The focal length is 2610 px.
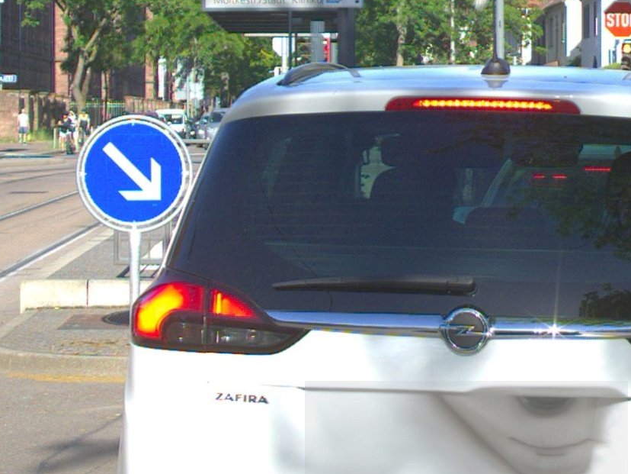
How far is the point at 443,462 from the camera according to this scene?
5885 millimetres

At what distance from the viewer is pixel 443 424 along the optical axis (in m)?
5.87

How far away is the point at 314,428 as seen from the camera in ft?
19.4

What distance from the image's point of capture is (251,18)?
35.6 m

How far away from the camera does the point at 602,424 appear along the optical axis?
582 centimetres

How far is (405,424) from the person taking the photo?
5869 millimetres

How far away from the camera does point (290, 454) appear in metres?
5.93

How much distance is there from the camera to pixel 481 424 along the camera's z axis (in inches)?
231

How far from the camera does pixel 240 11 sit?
3278cm
